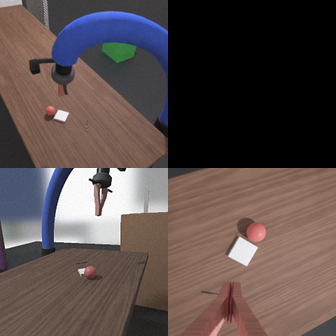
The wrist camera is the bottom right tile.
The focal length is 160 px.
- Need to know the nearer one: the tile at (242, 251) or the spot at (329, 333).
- The tile at (242, 251)
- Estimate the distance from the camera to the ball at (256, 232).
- Roughly 32.7 cm
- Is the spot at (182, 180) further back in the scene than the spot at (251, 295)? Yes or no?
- No
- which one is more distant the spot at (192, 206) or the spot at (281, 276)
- The spot at (281, 276)
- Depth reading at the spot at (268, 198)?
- Roughly 36.3 cm
